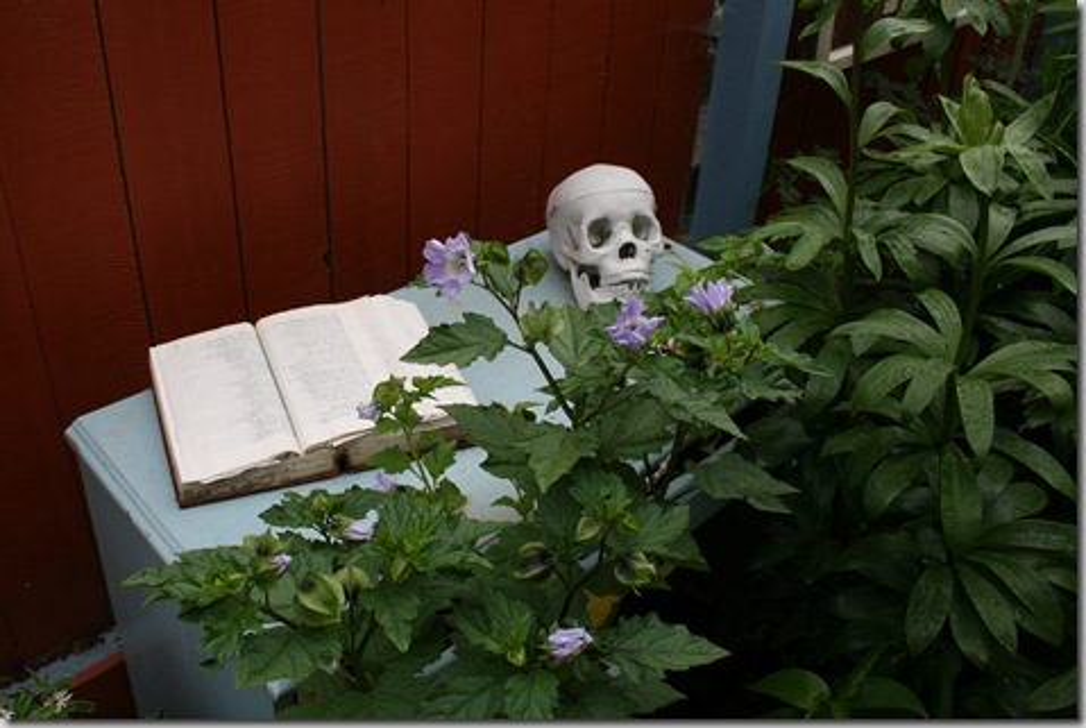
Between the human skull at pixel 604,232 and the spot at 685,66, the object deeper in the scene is the spot at 685,66.
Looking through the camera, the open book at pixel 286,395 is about 2.4 metres away.
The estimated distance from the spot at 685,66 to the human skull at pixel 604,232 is 0.7 metres.
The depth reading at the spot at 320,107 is 2.7 metres.
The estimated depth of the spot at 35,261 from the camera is 2.5 metres.
